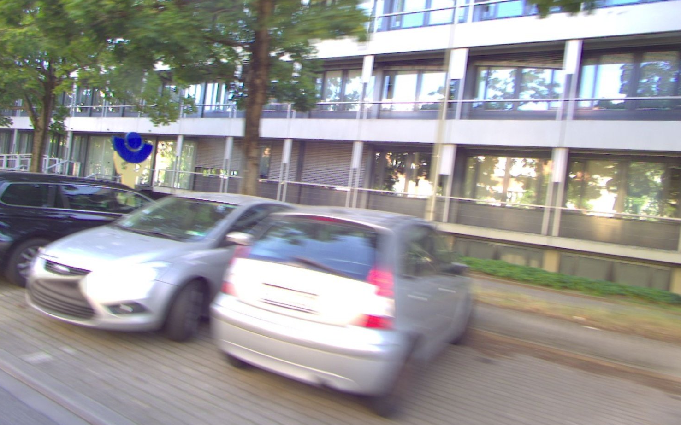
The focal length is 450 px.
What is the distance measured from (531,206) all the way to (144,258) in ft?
46.6

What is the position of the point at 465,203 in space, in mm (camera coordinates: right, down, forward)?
(4957, -352, 18089)

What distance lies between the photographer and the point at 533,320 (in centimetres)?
699

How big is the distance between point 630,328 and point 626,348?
45.4 inches

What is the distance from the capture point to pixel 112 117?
1199 inches

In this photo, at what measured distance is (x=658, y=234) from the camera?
48.7ft

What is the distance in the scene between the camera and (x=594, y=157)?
1595 cm

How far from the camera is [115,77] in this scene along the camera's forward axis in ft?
48.2

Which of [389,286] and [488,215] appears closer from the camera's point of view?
[389,286]

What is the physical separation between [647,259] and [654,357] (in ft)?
32.0

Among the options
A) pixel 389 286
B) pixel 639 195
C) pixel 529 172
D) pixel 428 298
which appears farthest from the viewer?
pixel 529 172

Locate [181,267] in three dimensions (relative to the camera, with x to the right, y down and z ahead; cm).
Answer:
(-156, 52, 443)

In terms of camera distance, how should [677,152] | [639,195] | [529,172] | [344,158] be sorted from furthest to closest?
[344,158], [529,172], [639,195], [677,152]

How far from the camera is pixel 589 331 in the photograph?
674 centimetres

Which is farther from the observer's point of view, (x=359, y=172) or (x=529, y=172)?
(x=359, y=172)

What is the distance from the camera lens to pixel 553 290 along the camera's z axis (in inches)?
421

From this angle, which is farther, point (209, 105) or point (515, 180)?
point (209, 105)

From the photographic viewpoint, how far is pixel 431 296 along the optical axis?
3.94 m

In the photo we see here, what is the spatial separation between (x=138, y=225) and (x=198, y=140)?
21382 millimetres

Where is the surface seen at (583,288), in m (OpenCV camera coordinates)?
(5.86, 1.76, 11.03)

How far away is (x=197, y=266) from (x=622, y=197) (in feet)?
50.7

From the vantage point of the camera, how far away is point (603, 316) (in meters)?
7.34

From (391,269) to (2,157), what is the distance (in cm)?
3687
